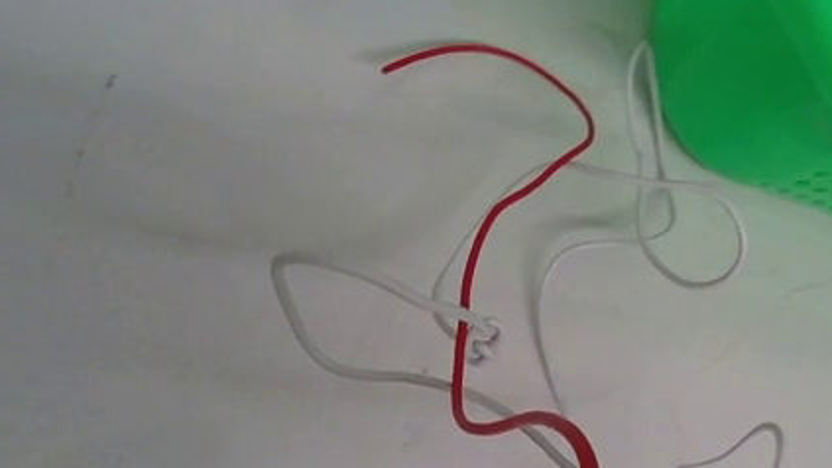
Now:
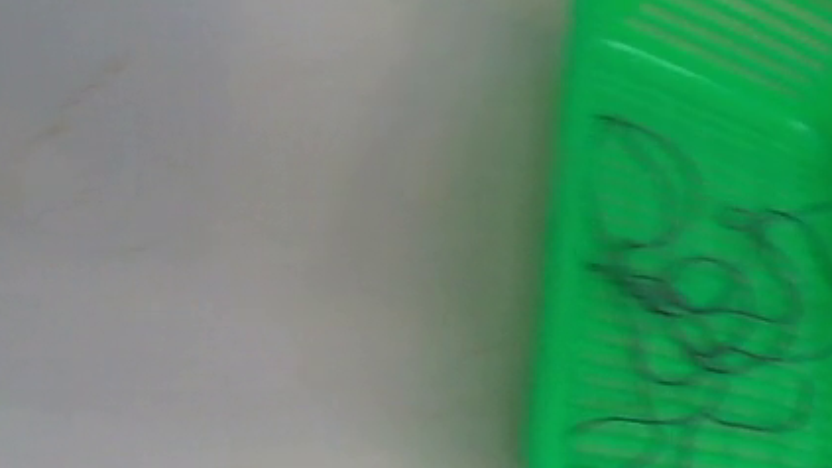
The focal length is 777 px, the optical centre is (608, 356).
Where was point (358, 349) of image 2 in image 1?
out of view
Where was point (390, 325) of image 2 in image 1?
out of view
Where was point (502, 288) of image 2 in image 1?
out of view
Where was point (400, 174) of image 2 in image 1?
out of view
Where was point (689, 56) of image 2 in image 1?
out of view
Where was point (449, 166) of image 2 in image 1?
out of view
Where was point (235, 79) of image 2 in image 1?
out of view
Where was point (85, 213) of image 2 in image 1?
out of view
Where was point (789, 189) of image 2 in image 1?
out of view
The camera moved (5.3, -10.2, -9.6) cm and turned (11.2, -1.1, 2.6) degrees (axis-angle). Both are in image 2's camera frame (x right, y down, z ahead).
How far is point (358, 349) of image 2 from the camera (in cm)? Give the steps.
Match in image 1: out of view, so can't triangulate
Estimated depth ≈ 33.4 cm
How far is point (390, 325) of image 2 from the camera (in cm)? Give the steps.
Match in image 1: out of view, so can't triangulate
Estimated depth ≈ 34.4 cm
